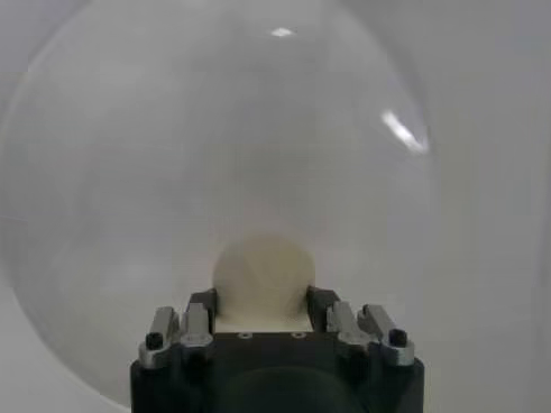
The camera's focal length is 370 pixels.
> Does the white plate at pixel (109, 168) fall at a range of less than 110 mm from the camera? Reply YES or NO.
NO.
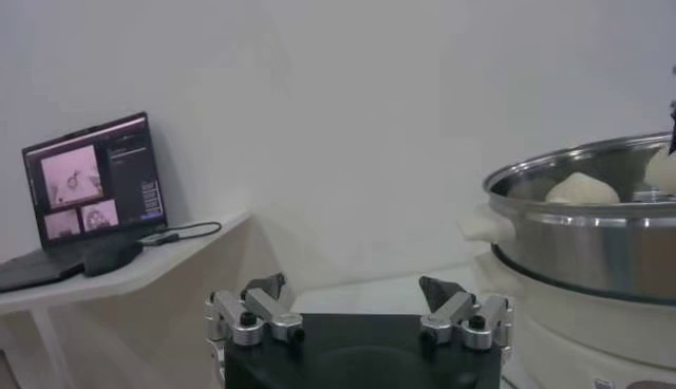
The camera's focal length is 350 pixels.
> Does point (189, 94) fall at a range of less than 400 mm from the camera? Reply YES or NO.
NO.
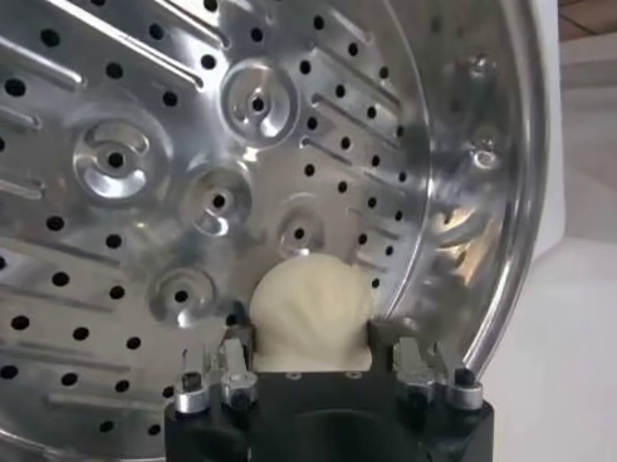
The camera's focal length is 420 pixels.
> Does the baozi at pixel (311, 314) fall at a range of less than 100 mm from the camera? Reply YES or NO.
NO.
